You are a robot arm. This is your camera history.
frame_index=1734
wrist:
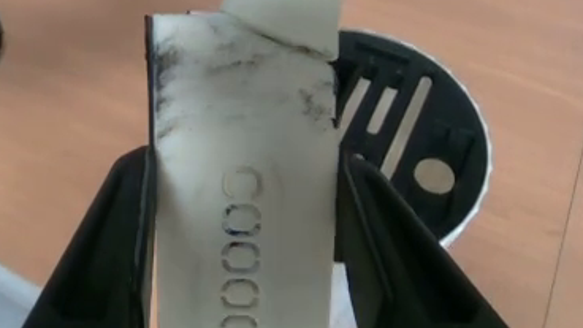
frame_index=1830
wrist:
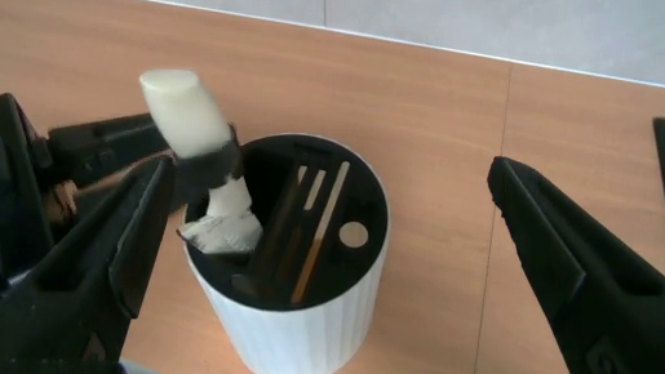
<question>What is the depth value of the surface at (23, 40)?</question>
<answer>approx. 0.796 m</answer>
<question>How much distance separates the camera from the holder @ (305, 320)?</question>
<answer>approx. 0.297 m</answer>
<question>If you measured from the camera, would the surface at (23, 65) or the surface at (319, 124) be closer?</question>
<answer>the surface at (319, 124)</answer>
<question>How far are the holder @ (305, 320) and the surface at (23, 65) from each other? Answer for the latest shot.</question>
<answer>approx. 0.808 m</answer>
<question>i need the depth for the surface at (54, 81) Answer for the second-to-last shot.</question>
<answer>approx. 0.549 m</answer>
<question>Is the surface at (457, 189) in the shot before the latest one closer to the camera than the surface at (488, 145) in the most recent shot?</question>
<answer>yep</answer>
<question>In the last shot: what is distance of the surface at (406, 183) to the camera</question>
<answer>approx. 0.563 m</answer>
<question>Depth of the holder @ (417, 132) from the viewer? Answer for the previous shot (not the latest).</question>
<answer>approx. 0.293 m</answer>
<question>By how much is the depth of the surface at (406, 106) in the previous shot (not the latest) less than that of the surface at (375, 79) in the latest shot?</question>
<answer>0.387 m</answer>
